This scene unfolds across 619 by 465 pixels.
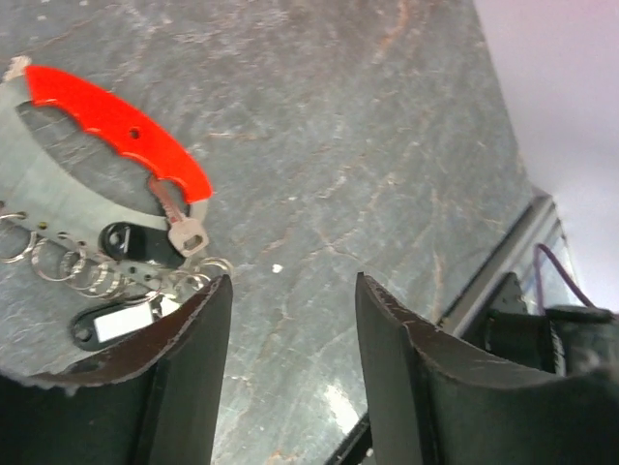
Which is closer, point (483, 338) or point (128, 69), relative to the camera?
point (128, 69)

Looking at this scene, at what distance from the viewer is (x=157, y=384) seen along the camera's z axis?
0.222 ft

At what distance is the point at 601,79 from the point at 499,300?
0.32 m

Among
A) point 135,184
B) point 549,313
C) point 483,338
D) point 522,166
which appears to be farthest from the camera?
point 522,166

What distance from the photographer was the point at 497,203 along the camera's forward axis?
546 mm

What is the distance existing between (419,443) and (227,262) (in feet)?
0.72

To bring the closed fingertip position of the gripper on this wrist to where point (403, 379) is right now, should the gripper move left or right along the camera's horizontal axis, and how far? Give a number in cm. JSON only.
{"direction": "right", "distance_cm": 2.4}

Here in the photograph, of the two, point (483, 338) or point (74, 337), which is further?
point (483, 338)

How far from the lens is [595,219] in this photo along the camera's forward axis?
0.64 metres

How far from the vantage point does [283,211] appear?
0.31 metres

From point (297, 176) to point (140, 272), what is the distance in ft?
0.46

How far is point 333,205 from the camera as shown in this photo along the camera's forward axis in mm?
348

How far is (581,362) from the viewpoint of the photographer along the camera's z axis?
377 mm

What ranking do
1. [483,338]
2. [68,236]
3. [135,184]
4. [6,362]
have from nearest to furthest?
[6,362], [68,236], [135,184], [483,338]

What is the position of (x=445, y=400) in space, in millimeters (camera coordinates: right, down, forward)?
(19, 24, 60)

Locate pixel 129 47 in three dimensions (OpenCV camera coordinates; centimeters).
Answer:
(-10.9, -11.2, 24.8)

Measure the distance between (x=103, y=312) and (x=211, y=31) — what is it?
0.652 ft

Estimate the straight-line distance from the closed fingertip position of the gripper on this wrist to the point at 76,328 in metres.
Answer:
0.14

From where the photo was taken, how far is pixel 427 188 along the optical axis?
44.3cm

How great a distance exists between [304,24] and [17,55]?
21.6 centimetres

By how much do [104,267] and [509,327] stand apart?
0.40 m

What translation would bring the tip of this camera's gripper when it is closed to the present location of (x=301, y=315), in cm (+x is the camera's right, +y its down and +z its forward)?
(-0.1, 4.3, 16.6)

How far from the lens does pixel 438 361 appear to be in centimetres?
7.8

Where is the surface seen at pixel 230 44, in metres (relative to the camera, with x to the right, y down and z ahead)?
(-0.057, -0.135, 0.297)

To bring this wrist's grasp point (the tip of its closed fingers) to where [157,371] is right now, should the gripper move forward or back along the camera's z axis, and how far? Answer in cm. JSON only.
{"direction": "back", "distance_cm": 7.8}

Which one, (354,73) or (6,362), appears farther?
(354,73)

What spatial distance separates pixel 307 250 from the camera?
1.066 ft
